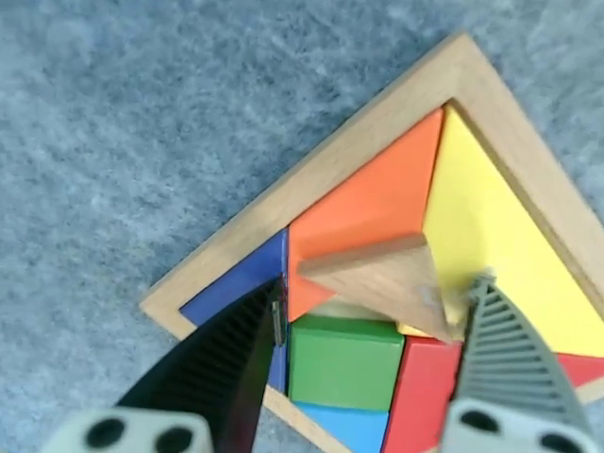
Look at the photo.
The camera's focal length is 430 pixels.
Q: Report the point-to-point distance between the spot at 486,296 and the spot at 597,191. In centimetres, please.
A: 4.3cm.
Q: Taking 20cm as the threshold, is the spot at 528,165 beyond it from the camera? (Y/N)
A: N.
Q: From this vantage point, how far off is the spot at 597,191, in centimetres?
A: 11.5cm.
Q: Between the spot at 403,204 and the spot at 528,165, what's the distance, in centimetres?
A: 3.1cm.
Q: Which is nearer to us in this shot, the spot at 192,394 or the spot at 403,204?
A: The spot at 192,394.
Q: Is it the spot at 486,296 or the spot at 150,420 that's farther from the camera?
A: The spot at 486,296.
